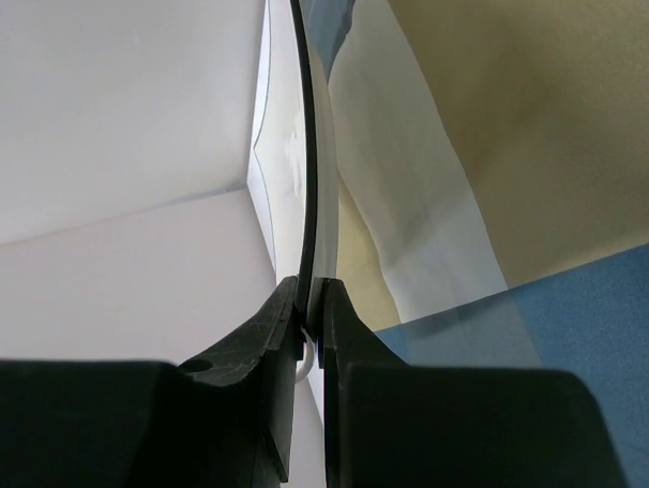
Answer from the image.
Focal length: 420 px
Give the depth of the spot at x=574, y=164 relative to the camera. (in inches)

It's 6 in away.

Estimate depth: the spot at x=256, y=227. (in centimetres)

The camera is 87 cm from the spot at x=256, y=227.

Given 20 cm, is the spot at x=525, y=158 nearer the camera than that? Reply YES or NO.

YES

